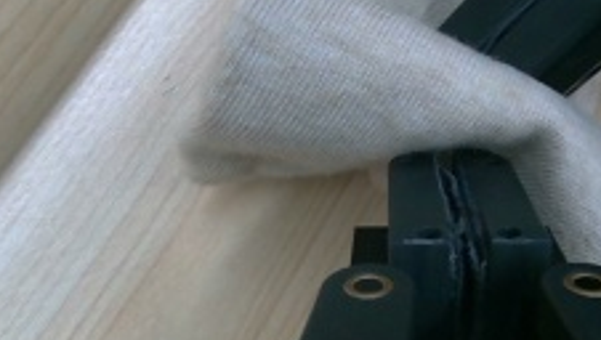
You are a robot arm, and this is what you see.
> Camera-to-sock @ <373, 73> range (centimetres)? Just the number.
7.4
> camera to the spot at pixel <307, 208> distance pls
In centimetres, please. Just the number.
12.5
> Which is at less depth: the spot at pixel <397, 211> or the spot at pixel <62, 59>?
spot at pixel <397, 211>
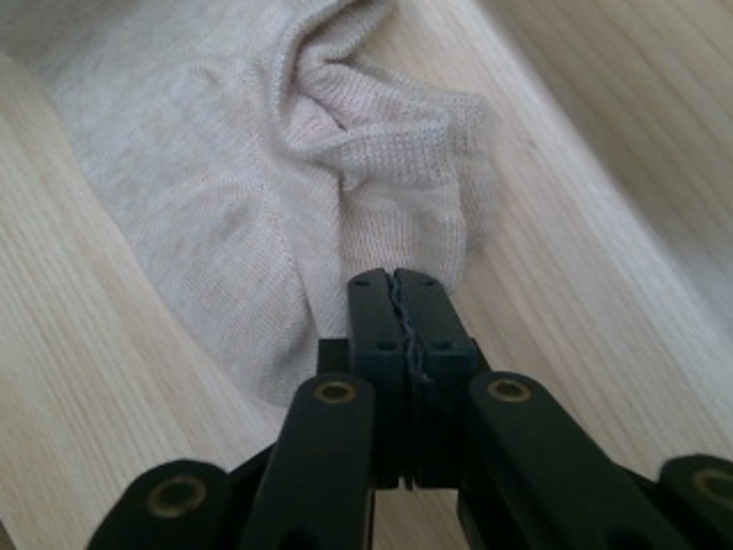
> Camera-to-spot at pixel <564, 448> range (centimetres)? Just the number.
5.4
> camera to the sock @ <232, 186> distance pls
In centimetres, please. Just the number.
11.6
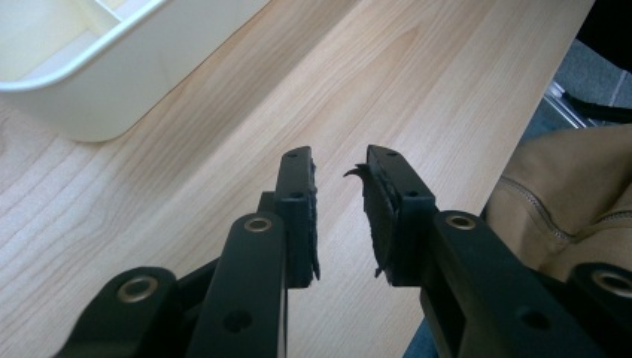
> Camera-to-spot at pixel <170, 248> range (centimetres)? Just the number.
17.6
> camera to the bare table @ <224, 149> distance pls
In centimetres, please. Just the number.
19.6
